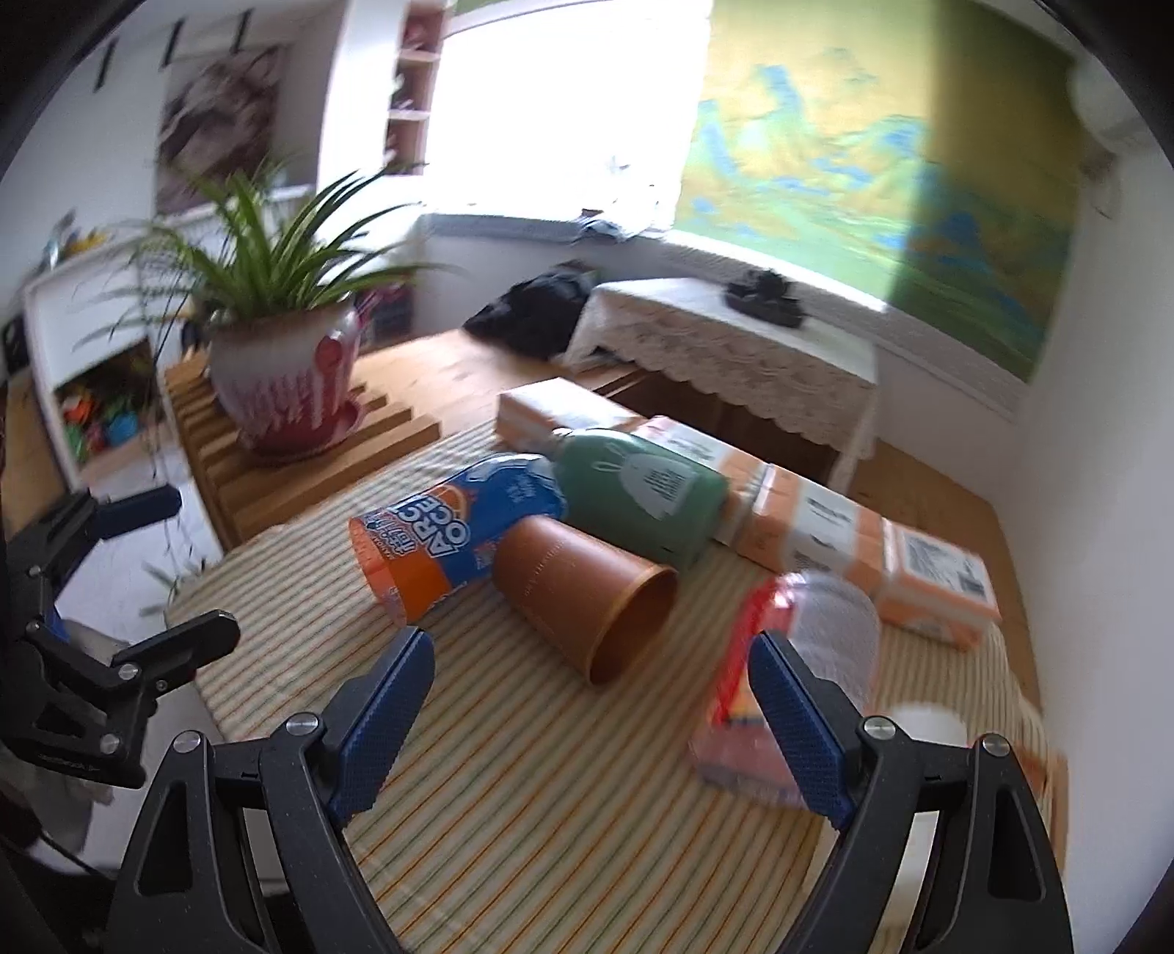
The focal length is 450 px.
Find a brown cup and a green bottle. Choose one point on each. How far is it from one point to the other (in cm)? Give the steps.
Brown cup: at (588, 594), depth ≈ 20.8 cm
Green bottle: at (629, 492), depth ≈ 27.5 cm
Offset across the image ≈ 5.6 cm
Depth offset = 27.5 - 20.8 = 6.7 cm
Total distance = sqrt(offset across the image^2 + depth offset^2) = sqrt(5.6^2 + 6.7^2) = 8.7 cm
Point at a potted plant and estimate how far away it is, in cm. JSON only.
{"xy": [271, 310], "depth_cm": 30.8}
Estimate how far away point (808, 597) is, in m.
0.196
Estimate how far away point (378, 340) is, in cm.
232.6
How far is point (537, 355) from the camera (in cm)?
143.0
